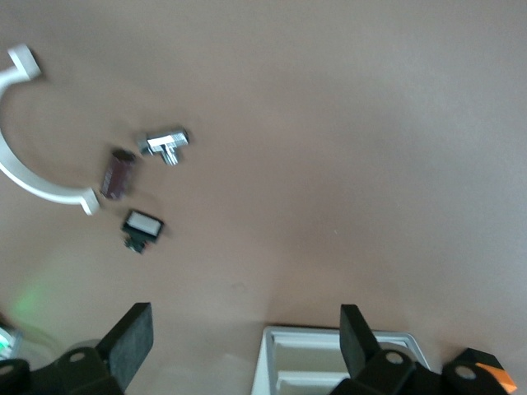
Q: What sign is the chrome fitting's horizontal offset from centre if rightward counts as positive, negative or positive?
A: Negative.
Q: Supposing the image were spun a quarter turn four times, would the chrome fitting lie to the right or left of the white curved clip?
A: Right.
Q: If the arms must not cross, with one working from the image's left and the other from its right, which object goes to the left arm, the dark stubby cylinder near (118, 173) or the white curved clip?
A: The white curved clip.
Q: Is the left half of the image free of the dark stubby cylinder near (118, 173)?
A: No.
